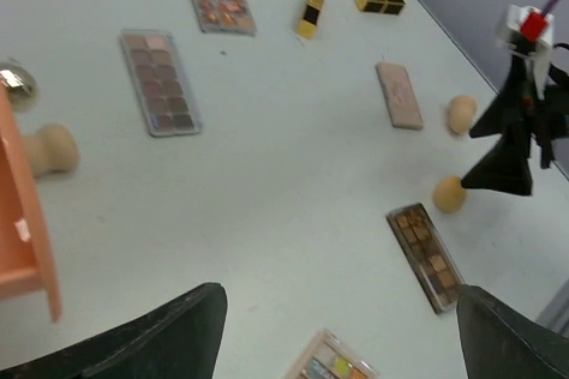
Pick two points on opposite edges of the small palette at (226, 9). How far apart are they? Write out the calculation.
Actual span: about 7.0 cm
Opposite edges: (192, 6), (249, 11)
Span in the image = sqrt((249 - 192)^2 + (11 - 6)^2) = 57 px
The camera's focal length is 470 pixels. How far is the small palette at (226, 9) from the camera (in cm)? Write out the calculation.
Distance from the camera = focal length * actual span / span in the image = 470 * 7.0 / 57 = 57.7 cm
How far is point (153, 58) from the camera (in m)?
0.498
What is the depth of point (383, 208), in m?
0.556
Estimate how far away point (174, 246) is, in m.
0.429
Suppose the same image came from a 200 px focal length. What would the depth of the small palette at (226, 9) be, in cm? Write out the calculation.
Distance from the camera = focal length * actual span / span in the image = 200 * 7.0 / 57 = 24.6 cm
